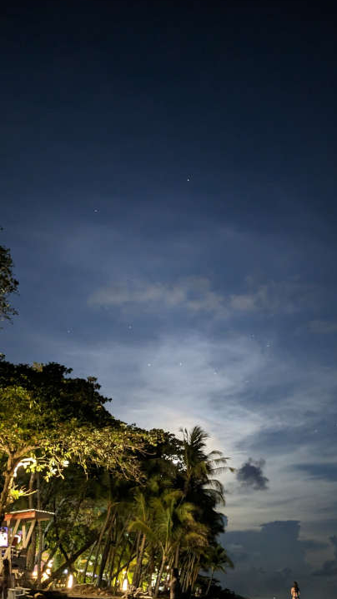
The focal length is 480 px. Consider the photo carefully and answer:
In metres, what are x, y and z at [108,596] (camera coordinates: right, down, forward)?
(-3.52, 17.32, 27.49)

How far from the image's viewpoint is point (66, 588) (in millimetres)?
30549

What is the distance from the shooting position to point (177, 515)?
3258cm

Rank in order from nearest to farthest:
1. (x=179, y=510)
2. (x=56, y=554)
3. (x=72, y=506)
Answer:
1. (x=179, y=510)
2. (x=72, y=506)
3. (x=56, y=554)

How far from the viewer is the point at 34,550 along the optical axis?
32.6 m

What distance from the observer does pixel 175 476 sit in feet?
121

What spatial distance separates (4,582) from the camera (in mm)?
15068

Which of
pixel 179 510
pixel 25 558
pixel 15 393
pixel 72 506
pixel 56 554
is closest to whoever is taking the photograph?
pixel 15 393

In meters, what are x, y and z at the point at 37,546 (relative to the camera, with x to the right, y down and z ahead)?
(-11.38, 21.53, 41.26)

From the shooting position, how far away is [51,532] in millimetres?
40264

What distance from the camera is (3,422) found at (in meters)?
19.1

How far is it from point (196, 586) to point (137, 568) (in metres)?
29.1

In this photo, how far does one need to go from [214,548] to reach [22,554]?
30740 mm

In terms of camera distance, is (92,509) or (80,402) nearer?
(80,402)

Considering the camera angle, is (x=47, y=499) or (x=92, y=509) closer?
(x=47, y=499)

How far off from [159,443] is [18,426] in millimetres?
18656

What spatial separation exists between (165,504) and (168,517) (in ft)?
3.77

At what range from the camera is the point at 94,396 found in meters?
21.9

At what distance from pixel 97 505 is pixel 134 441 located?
63.5ft

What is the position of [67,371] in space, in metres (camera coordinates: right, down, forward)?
(-4.41, 3.16, 21.05)

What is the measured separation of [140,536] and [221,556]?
72.1 ft

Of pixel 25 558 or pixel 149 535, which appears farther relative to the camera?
pixel 149 535

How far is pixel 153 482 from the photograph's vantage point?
1342 inches
